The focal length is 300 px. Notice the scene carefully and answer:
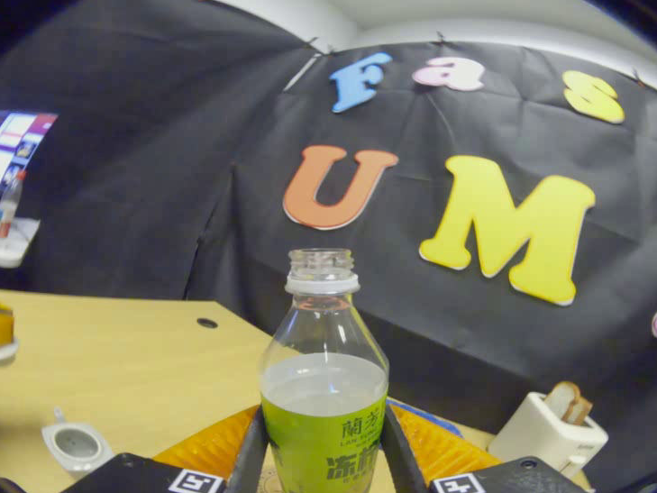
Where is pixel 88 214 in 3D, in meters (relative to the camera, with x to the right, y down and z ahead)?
(-0.948, -0.183, 0.855)

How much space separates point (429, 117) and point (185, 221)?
36.11 inches

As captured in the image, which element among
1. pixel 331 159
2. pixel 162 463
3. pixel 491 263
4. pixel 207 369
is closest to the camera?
pixel 162 463

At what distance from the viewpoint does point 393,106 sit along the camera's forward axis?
0.859 meters

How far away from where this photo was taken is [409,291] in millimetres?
595

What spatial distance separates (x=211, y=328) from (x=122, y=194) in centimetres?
75.7

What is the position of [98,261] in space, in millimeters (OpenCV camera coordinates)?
(-916, 32, 888)

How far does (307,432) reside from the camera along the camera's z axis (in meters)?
0.090

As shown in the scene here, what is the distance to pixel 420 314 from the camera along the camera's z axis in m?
0.564

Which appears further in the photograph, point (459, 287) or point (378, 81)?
point (378, 81)

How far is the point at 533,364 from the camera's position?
40.5 cm

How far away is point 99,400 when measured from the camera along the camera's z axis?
23.2 centimetres

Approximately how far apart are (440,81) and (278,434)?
112.0cm

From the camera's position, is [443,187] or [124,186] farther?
[124,186]

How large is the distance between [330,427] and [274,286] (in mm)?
724

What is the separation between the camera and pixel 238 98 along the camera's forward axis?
103.0 cm

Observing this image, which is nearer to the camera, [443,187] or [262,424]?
[262,424]

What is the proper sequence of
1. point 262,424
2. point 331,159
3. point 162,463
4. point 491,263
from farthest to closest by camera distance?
point 331,159, point 491,263, point 262,424, point 162,463

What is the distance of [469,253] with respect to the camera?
0.559m

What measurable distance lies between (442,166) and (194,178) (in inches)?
33.21

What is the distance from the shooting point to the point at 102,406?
22.5 cm

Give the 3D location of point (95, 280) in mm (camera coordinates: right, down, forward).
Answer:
(-935, 117, 874)

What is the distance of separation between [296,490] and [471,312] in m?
0.516
